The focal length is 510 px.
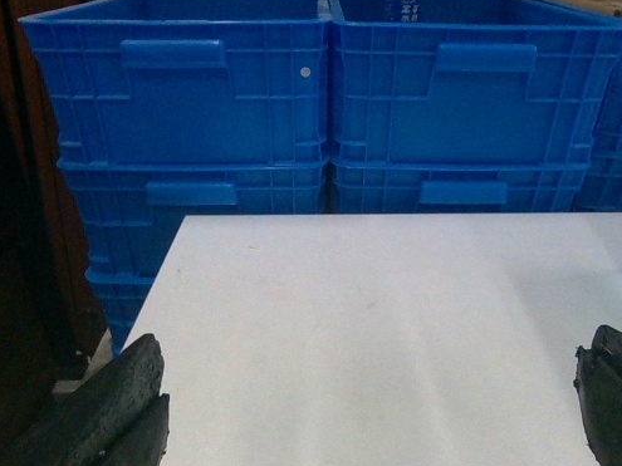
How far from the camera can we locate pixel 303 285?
0.483 meters

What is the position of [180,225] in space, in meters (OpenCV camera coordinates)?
(-0.158, -0.009, 0.621)

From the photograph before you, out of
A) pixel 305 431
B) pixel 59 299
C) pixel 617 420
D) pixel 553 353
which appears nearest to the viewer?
pixel 617 420

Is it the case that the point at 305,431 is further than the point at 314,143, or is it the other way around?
the point at 314,143

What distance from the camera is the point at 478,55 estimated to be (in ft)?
1.698

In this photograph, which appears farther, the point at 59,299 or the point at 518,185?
the point at 59,299

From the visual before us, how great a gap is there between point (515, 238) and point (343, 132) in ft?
0.740

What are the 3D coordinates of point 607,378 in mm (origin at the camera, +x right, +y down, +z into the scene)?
(53, 26, 89)

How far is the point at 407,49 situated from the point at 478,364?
0.327 metres

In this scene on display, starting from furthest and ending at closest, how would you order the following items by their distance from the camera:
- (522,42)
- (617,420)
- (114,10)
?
(114,10) → (522,42) → (617,420)

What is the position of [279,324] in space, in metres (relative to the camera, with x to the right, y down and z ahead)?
(-0.027, 0.079, 0.435)

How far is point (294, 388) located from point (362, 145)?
31.2 cm

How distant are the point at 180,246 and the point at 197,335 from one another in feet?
0.473

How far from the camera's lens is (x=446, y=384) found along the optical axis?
1.215 feet

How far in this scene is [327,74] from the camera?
1.868 feet

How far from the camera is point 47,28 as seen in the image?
20.15 inches

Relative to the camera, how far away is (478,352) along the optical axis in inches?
15.74

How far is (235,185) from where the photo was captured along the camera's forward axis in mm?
596

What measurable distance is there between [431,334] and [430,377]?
5.0cm

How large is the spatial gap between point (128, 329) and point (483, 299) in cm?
47.6

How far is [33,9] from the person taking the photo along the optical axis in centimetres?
87.8

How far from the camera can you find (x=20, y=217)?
1.045 m
